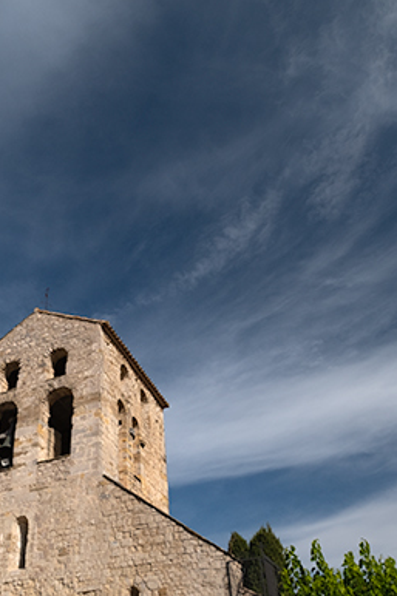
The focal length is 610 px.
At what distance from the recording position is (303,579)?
14.9m

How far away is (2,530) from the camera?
16334 millimetres

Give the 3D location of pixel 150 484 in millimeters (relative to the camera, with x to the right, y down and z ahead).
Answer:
(-1664, 6571, 20315)

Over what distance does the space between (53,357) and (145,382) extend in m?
3.90

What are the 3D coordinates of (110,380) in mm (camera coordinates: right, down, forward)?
(-2829, 2764, 19013)

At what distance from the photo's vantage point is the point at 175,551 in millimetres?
14097

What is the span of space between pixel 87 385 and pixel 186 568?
669cm

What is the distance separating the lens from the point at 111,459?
17.4 m

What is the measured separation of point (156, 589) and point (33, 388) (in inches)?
317

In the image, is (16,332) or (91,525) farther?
(16,332)

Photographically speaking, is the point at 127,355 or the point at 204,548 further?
the point at 127,355

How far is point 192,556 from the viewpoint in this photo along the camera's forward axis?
1383cm

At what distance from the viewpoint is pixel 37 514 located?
53.2 feet

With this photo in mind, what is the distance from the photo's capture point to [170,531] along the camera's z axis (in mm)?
14431

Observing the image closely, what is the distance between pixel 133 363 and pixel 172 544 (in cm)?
823

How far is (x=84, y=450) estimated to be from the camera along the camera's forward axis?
16.9 m

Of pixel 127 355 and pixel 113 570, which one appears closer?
pixel 113 570

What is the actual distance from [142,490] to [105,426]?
346cm

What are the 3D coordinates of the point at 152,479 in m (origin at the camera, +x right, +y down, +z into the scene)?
(-1.63, 6.49, 20.60)

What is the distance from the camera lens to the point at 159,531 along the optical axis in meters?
14.5

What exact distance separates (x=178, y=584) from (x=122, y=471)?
5.41m
